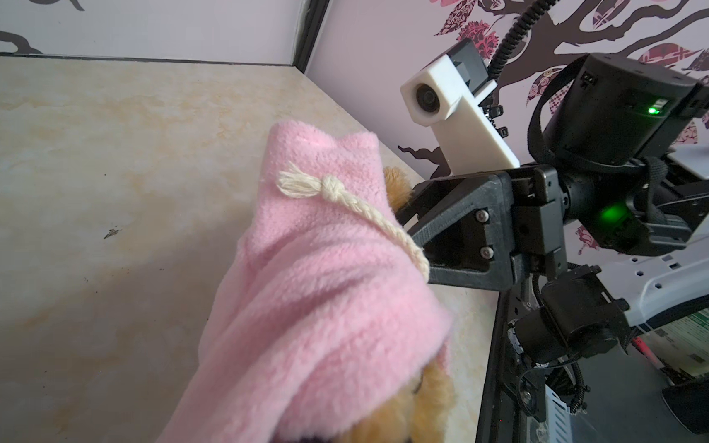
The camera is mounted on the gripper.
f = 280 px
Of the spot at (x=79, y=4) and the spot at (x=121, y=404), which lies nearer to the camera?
spot at (x=121, y=404)
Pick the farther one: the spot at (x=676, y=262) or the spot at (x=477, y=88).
spot at (x=676, y=262)
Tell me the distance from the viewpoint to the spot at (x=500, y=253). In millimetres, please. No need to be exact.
165
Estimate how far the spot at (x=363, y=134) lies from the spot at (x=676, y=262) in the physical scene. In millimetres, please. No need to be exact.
413
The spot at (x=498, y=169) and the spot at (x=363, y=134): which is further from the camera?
spot at (x=498, y=169)
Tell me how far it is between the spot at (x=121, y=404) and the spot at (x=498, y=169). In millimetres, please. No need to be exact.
305
